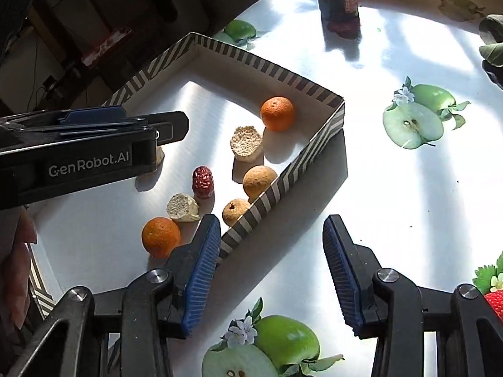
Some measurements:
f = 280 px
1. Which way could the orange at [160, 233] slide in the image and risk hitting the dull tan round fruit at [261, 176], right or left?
Right.
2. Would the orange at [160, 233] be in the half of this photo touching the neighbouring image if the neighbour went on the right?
No.
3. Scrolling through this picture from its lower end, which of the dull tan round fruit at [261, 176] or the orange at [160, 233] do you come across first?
The orange.
